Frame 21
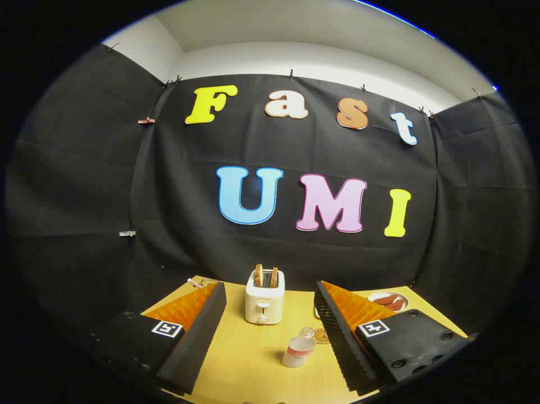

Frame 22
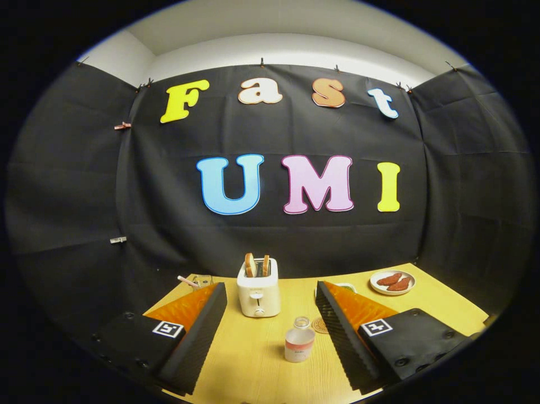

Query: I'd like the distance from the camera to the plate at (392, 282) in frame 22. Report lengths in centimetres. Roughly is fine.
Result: 53 cm
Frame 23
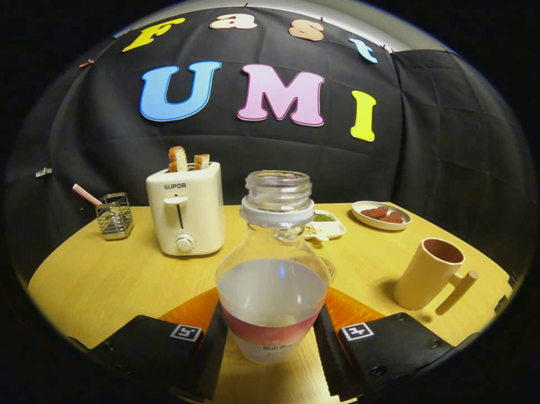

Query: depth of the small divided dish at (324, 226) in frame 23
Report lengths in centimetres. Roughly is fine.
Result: 41 cm
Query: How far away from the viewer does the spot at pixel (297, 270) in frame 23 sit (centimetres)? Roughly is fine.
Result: 8 cm
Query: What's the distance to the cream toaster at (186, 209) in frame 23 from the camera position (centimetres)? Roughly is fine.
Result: 26 cm
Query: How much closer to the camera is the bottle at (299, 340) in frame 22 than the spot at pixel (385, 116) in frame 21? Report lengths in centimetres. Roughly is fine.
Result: 60 cm
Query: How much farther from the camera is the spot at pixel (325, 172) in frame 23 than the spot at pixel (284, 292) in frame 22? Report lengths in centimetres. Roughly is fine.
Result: 11 cm
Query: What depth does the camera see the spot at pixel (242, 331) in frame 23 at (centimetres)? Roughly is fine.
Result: 8 cm
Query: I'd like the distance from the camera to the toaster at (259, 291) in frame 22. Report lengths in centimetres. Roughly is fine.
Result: 44 cm
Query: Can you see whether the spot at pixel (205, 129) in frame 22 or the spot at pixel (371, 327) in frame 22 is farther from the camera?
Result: The spot at pixel (205, 129) in frame 22
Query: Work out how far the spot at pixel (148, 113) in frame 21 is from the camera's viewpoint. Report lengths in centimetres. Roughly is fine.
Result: 74 cm
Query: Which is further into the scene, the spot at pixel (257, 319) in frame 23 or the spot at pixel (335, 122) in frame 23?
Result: The spot at pixel (335, 122) in frame 23
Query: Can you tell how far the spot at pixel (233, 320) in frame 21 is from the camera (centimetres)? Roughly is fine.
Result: 48 cm
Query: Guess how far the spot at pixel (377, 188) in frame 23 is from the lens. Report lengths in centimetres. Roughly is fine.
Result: 85 cm
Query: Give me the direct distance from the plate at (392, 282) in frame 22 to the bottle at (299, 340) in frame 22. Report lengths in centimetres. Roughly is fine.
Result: 51 cm
